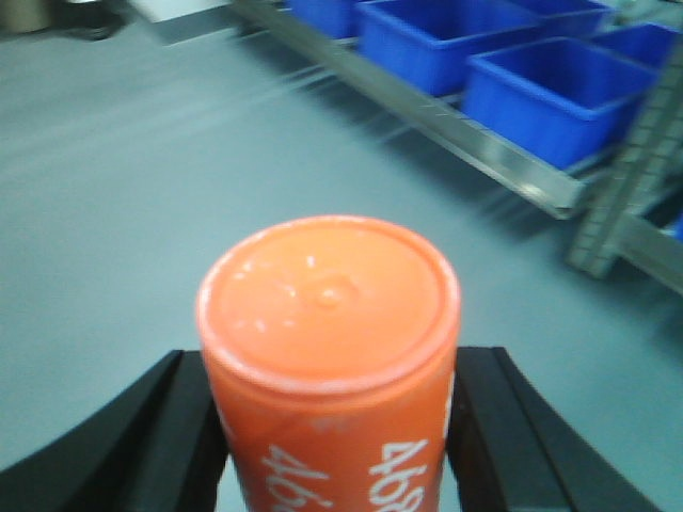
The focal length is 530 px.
**What's the distance between the point at (x=496, y=24) and the large orange cylinder at (x=330, y=353)? Answer in a sentence.**
Taking depth into account, the point at (x=496, y=24) and the large orange cylinder at (x=330, y=353) are 6.1 ft apart.

**Which is more close to camera, the point at (x=62, y=182) or the large orange cylinder at (x=330, y=353)? Answer in a sentence.**
Out of the point at (x=62, y=182) and the large orange cylinder at (x=330, y=353), closest to the camera is the large orange cylinder at (x=330, y=353).

**how far between the point at (x=37, y=60) and the point at (x=359, y=128)
Answer in a sentence.**
A string stretched from the point at (x=37, y=60) to the point at (x=359, y=128) would measure 4.8 ft.

**How distant is the point at (x=53, y=178) from the point at (x=604, y=212)? Answer in a sentence.**
The distance separating the point at (x=604, y=212) and the point at (x=53, y=178) is roughly 5.5 ft.

**Checking: how far is the point at (x=540, y=242) from the point at (x=62, y=182)? Answer in a sentence.**
The segment joining the point at (x=540, y=242) and the point at (x=62, y=182) has a length of 5.1 ft.

**Please report the distance between the lens and the point at (x=359, y=128). Answer in a sentence.**
The camera's distance to the point at (x=359, y=128) comes out to 6.5 ft.

**Looking at this photo, what's the depth of the point at (x=496, y=24)? Answer in a sentence.**
The picture puts the point at (x=496, y=24) at a depth of 5.6 ft.

